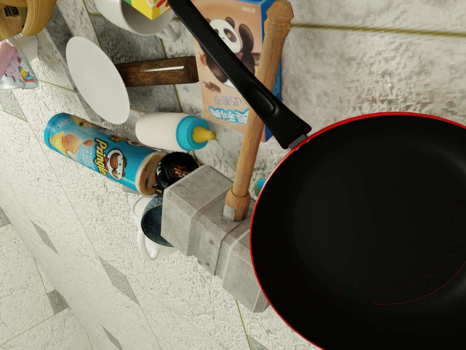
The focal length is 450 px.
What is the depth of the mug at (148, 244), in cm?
78.2
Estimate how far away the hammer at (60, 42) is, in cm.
60.5
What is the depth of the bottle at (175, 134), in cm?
59.2
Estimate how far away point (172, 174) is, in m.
0.623
